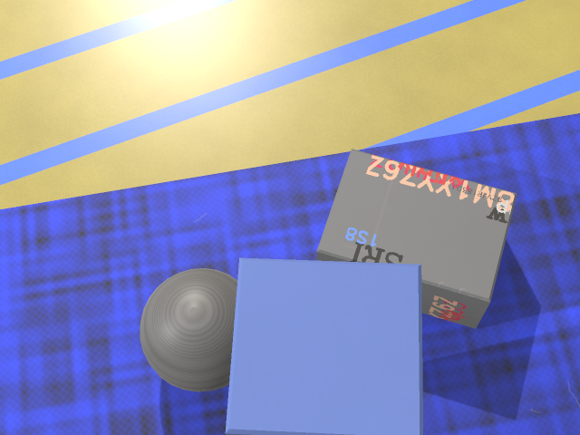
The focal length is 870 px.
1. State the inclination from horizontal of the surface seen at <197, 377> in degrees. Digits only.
65
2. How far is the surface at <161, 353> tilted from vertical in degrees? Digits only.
39
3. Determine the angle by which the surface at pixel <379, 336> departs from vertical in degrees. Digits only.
90
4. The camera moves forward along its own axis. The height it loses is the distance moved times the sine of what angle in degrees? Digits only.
66
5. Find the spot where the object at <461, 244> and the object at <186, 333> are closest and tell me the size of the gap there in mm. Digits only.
26
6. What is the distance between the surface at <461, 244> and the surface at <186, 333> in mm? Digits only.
100
